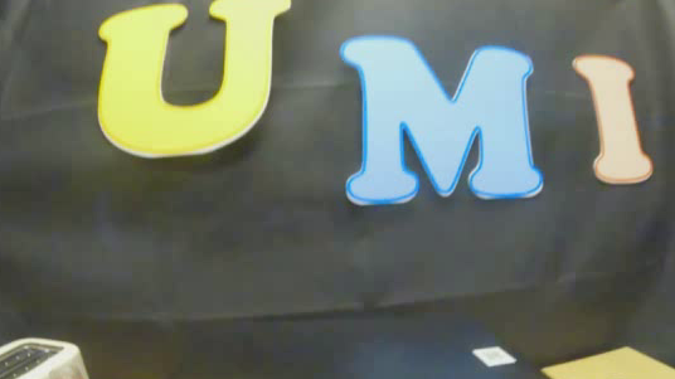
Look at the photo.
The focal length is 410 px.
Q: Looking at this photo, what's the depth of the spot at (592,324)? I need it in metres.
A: 0.715
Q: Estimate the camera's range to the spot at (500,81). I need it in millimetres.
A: 739
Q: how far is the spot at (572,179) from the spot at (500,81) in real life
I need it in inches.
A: 10.7
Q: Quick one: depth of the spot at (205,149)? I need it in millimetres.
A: 642
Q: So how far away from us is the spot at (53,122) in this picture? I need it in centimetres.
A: 61.1
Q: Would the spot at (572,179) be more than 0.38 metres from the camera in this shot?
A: yes
